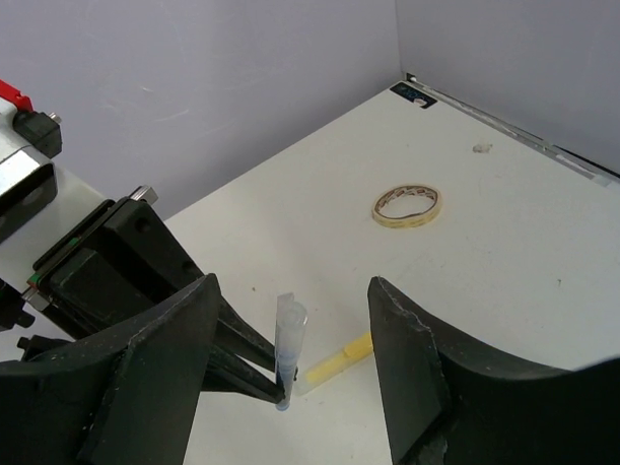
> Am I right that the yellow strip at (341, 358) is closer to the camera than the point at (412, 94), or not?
Yes
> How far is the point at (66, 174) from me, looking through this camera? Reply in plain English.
19.1 centimeters.
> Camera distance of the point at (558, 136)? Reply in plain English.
63.8 centimeters, roughly.
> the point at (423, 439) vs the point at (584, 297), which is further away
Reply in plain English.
Looks like the point at (584, 297).
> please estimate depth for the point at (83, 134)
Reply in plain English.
Estimated at 62.7 centimeters.
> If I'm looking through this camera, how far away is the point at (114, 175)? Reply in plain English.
I'd say 69.1 centimeters.
